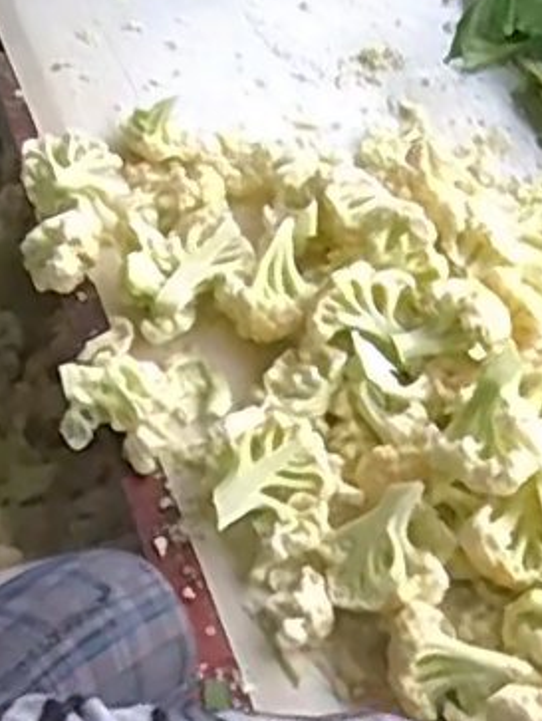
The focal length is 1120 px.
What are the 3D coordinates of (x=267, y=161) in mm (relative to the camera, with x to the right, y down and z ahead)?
(-3, -134, 743)

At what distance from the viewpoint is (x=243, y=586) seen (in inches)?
23.39

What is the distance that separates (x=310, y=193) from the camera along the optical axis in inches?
27.30

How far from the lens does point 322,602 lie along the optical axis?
0.580m

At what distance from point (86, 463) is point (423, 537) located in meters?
0.288

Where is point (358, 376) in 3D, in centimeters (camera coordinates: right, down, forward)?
(4.9, 0.8, 63.5)

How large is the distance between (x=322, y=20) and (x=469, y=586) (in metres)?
0.495

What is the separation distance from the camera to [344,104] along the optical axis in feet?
2.753

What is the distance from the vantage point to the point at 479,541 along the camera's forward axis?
1.854 feet

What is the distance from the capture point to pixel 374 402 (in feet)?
2.033

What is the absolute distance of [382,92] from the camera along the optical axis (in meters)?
0.848

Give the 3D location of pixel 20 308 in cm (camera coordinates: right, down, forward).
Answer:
(-18.7, -4.0, 84.0)

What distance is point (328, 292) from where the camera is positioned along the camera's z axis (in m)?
0.643

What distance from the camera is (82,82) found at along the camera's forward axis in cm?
83.2
